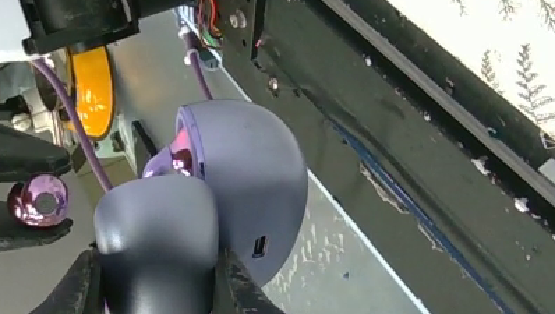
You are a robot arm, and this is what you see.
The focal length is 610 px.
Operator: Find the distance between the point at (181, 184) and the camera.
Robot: roughly 4.8 inches
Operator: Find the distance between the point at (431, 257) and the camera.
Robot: roughly 14.7 inches
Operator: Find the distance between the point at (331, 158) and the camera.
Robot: roughly 17.0 inches
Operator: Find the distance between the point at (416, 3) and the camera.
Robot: roughly 12.4 inches
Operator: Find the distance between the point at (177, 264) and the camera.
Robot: roughly 4.7 inches
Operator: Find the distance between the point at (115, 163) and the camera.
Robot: roughly 42.3 inches
